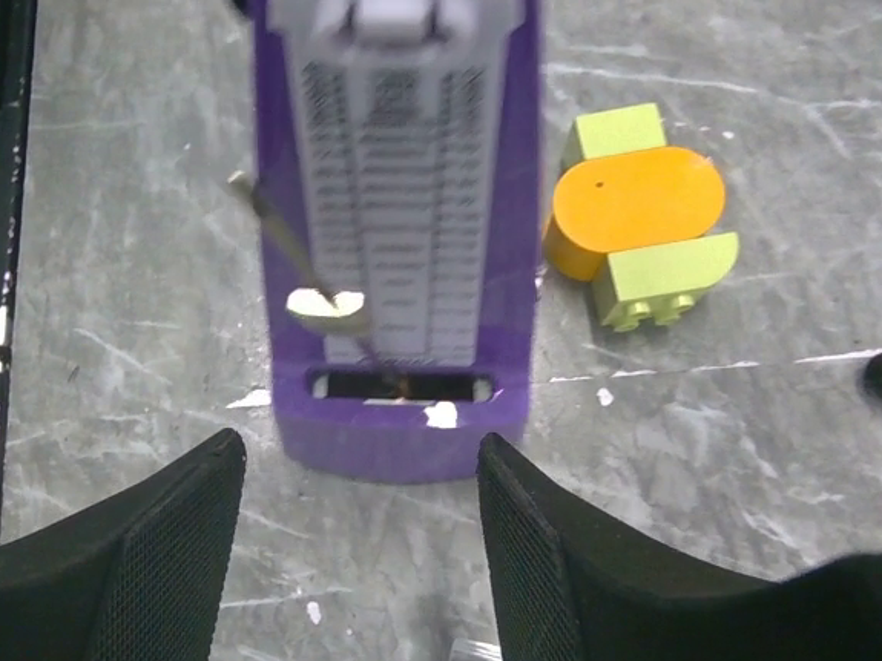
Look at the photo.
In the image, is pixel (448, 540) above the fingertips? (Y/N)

N.

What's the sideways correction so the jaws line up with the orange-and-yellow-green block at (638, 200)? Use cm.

10.2cm right.

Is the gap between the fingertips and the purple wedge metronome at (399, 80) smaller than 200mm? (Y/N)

Y.

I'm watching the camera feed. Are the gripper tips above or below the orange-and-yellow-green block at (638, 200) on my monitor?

Below.

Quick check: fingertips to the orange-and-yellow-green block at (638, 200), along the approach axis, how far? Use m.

~0.126m.

